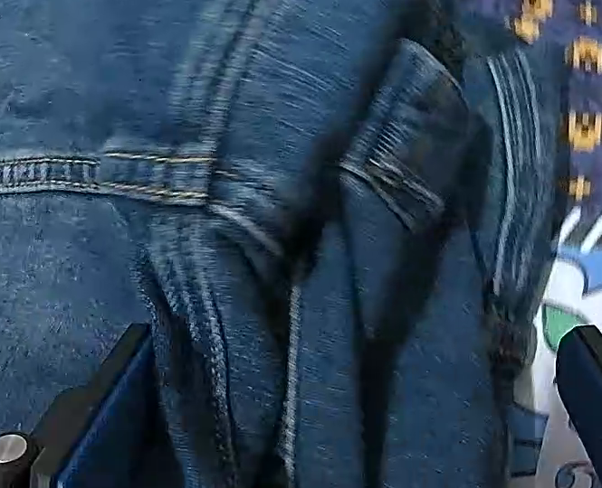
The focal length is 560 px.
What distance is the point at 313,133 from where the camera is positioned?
0.117 m

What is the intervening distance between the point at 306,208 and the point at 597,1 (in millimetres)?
146

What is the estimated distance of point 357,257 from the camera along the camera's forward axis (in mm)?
122

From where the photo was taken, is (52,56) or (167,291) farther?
(52,56)

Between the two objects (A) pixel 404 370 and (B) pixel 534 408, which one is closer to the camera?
(A) pixel 404 370

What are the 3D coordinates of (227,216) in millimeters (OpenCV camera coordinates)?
(-15, -6, 115)

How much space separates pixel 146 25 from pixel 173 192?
4.5cm

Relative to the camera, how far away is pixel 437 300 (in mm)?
128

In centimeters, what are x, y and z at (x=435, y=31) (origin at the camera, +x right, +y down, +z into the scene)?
(3.9, -6.2, 15.1)

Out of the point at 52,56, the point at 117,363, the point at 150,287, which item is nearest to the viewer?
the point at 117,363

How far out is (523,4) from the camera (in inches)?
6.95

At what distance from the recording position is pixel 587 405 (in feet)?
0.301

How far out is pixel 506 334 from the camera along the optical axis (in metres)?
0.146

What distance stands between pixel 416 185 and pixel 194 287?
5.6 cm

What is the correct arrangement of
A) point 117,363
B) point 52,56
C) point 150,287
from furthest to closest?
point 52,56 → point 150,287 → point 117,363

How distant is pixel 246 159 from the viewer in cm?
11.7

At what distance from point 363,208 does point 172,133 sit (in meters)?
0.046

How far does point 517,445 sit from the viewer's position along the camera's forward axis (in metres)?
0.140

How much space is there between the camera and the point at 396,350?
0.124 meters

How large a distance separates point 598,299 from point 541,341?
0.069ft

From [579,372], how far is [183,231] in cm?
8.5

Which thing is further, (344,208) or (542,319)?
(542,319)

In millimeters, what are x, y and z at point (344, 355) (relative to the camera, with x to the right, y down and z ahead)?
(9, 23, 114)
